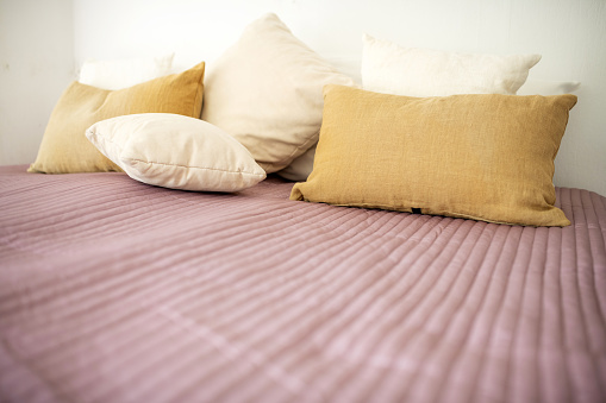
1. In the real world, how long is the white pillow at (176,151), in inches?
16.9 in
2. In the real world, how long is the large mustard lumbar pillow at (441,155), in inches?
20.7 in
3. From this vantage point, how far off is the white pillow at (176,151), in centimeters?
106.9 cm
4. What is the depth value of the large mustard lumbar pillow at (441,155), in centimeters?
102.9 cm
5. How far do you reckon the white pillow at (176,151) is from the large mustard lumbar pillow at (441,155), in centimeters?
59.7 cm
